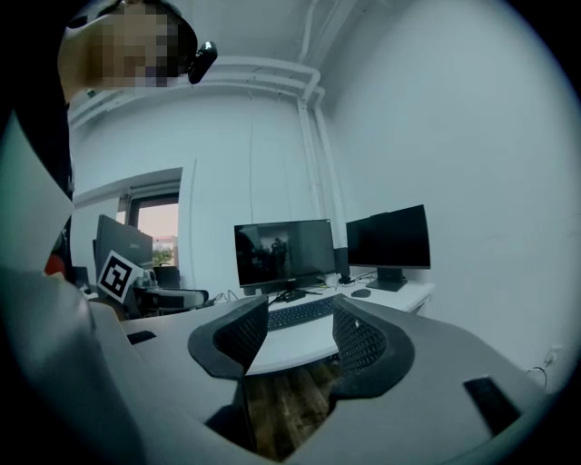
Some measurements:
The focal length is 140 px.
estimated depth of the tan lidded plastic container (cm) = no tan lidded plastic container in view
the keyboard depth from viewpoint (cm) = 54.4
